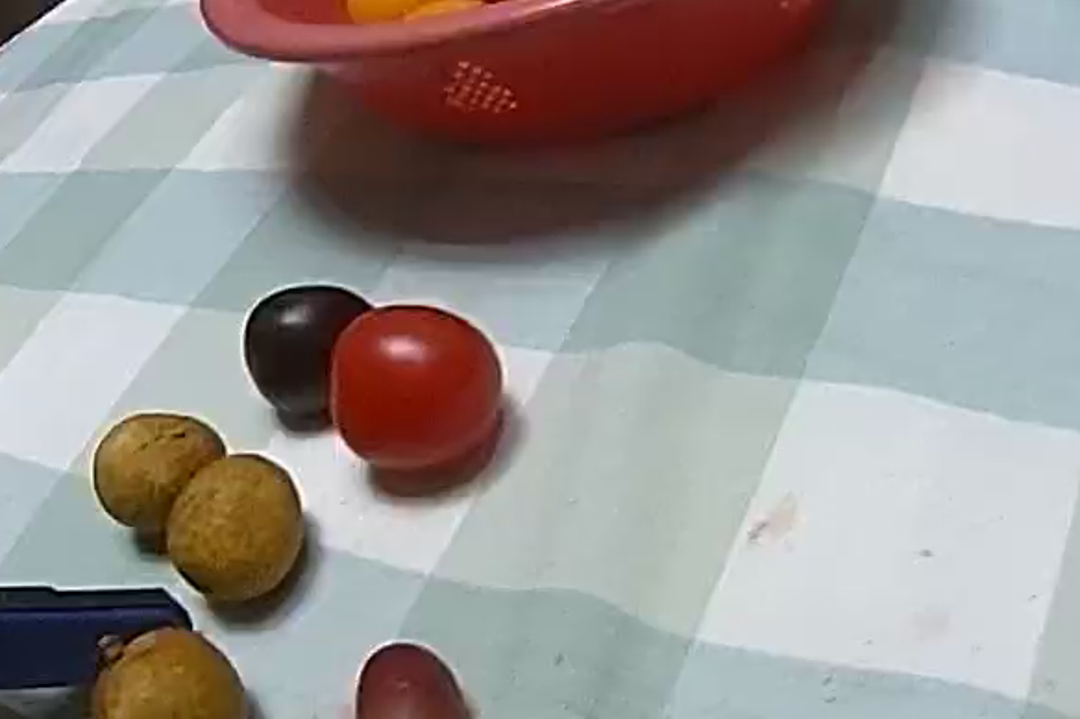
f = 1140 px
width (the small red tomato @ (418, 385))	32 mm
